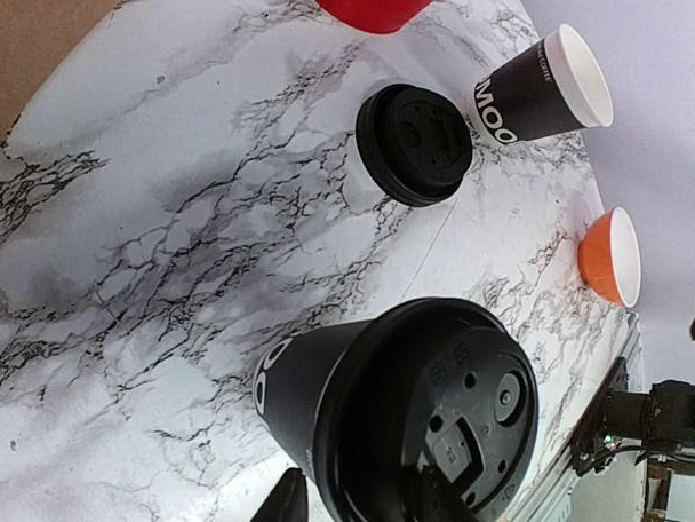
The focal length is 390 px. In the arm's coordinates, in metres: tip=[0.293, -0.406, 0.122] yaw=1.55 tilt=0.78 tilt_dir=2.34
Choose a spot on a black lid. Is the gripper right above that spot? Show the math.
Black lid: at (414, 140)
Going straight down, the gripper lands at: (362, 483)
Offset right in the image ~ 0.104 m
Offset up in the image ~ 0.157 m
Image right, in the arm's axes = (cos(yaw), sin(yaw)) = (cos(1.55), sin(1.55)) = (0.021, 1.000)
Image up, in the arm's axes = (-sin(yaw), cos(yaw)) = (-1.000, 0.021)
Move = offset right * image right + offset up * image up = 0.104 * (0.021, 1.000) + 0.157 * (-1.000, 0.021) = (-0.155, 0.107) m
Target = tip + move = (0.293, -0.406) + (-0.155, 0.107) = (0.138, -0.299) m
Length of the move = sqrt((-0.155)**2 + 0.107**2) = 0.188 m
Lined up (within 0.02 m)? 0.188 >= 0.02, so no
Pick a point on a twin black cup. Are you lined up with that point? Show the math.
Twin black cup: at (368, 401)
Going straight down, the gripper lands at: (362, 483)
Offset right in the image ~ 0.002 m
Offset up in the image ~ 0.023 m
Image right, in the arm's axes = (cos(yaw), sin(yaw)) = (cos(1.55), sin(1.55)) = (0.021, 1.000)
Image up, in the arm's axes = (-sin(yaw), cos(yaw)) = (-1.000, 0.021)
Move = offset right * image right + offset up * image up = 0.002 * (0.021, 1.000) + 0.023 * (-1.000, 0.021) = (-0.023, 0.002) m
Target = tip + move = (0.293, -0.406) + (-0.023, 0.002) = (0.270, -0.404) m
Length of the move = sqrt((-0.023)**2 + 0.002**2) = 0.023 m
Lined up (within 0.02 m)? 0.023 >= 0.02, so no
